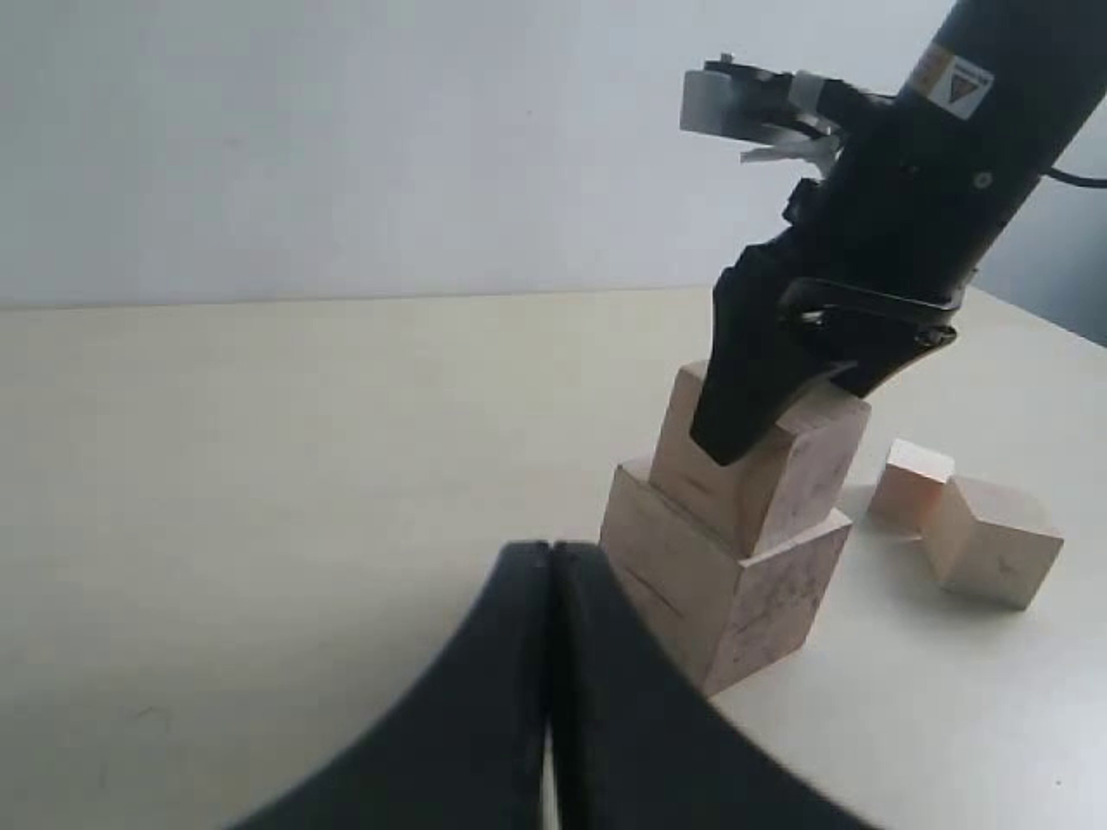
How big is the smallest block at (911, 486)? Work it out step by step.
Real size ≈ 5.2 cm
Endpoints: (897, 525), (925, 449)
Apparent size = √((925 − 897)² + (525 − 449)²) = 81 px
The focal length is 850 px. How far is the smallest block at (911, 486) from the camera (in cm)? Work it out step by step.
Depth = focal length × real size ÷ apparent size = 850 × 5.2 ÷ 81 = 54.6 cm
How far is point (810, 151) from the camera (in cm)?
33.1
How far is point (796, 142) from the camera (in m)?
0.333
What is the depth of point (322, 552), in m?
0.434
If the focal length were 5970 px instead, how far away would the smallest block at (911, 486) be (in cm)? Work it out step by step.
Depth = focal length × real size ÷ apparent size = 5970 × 5.2 ÷ 81 = 383.3 cm
